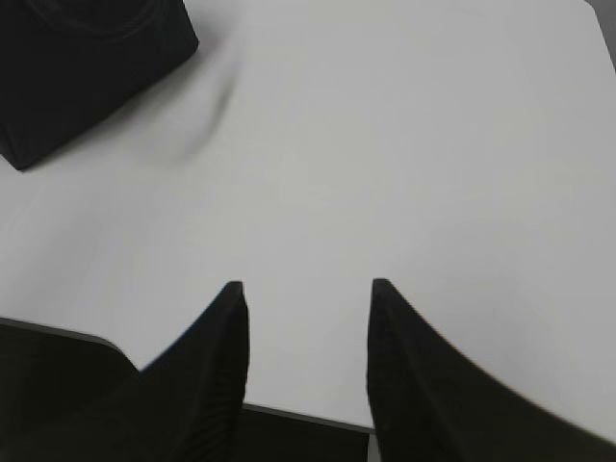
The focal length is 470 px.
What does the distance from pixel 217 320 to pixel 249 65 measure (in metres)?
0.461

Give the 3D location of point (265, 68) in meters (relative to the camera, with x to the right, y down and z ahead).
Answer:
(-0.049, -0.157, 0.513)

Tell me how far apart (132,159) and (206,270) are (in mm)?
137

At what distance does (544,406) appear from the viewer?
32.8cm

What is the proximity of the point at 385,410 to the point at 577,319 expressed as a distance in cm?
33.3

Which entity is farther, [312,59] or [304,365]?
[312,59]

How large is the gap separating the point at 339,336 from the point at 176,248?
0.146 metres

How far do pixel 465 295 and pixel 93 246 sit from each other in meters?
0.295

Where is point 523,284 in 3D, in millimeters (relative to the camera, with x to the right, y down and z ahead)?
(171, 57, 381)

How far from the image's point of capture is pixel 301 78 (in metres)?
0.507

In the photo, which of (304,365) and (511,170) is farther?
(511,170)

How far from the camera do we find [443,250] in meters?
0.394

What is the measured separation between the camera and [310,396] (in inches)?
12.72

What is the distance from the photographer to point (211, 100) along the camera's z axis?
0.480 m

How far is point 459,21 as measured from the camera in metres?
0.584

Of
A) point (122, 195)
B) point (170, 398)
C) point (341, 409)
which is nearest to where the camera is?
point (170, 398)

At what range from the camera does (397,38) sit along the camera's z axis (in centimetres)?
56.0

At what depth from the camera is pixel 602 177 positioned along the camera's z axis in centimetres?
45.2

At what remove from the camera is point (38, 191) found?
0.402m

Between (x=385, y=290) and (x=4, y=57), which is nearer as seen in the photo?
(x=385, y=290)

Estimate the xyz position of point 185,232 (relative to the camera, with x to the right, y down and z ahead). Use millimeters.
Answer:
(-103, 16, 388)

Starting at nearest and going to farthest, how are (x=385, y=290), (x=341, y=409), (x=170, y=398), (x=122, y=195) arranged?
1. (x=170, y=398)
2. (x=385, y=290)
3. (x=341, y=409)
4. (x=122, y=195)

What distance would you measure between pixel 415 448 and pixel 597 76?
589 mm
